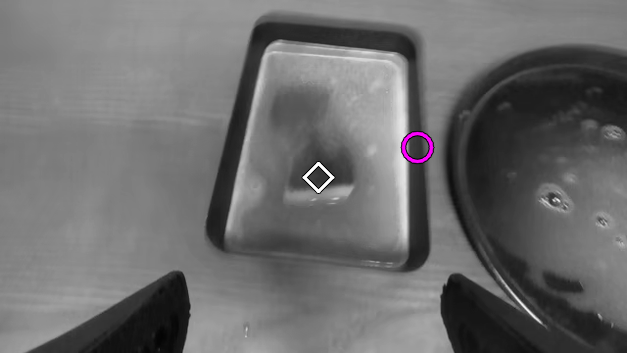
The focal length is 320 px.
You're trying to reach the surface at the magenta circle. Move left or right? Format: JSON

{"value": "right"}

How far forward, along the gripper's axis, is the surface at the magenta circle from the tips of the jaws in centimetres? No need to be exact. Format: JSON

{"value_cm": 24}

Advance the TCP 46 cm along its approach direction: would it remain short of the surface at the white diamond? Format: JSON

{"value": false}

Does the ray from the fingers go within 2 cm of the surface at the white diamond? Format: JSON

{"value": false}

